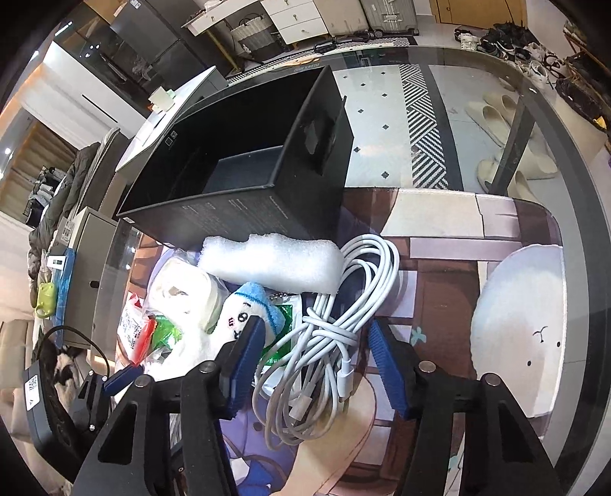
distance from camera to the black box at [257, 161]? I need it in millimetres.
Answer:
208 mm
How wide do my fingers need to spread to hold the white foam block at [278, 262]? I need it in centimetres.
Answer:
3.0 cm
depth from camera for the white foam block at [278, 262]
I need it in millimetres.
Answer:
116 mm
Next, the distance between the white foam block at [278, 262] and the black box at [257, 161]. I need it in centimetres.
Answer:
14.1 cm
